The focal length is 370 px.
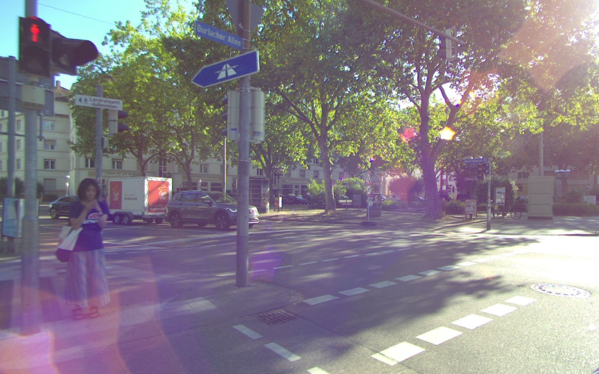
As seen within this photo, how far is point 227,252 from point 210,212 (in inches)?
243

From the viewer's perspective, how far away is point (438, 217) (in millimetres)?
22637

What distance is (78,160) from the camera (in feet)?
176

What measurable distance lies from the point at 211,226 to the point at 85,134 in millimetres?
32259

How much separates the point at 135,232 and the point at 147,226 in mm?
2412

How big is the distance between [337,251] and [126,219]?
13036 mm

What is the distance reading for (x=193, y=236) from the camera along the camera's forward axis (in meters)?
13.0

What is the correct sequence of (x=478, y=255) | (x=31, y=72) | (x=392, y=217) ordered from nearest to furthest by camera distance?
(x=31, y=72) → (x=478, y=255) → (x=392, y=217)

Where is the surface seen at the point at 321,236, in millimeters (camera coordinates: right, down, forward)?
(769, 1658, 12710)

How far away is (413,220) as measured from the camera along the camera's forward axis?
2061 centimetres

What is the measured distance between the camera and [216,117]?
90.1ft

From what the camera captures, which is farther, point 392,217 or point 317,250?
point 392,217

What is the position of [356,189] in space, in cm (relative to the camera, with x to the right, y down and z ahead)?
(620, 29, 3922)

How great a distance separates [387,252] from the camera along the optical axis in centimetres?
916

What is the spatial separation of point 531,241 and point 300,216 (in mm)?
14771

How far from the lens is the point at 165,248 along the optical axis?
10.3 m

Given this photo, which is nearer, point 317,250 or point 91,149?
point 317,250

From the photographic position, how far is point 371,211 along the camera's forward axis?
83.5 feet

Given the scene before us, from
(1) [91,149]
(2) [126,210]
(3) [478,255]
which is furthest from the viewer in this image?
(1) [91,149]

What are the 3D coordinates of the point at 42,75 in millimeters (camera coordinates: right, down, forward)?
(-2644, -1107, 3826)

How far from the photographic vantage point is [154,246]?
35.5ft

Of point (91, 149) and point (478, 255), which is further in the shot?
point (91, 149)

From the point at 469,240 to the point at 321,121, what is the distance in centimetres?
1820
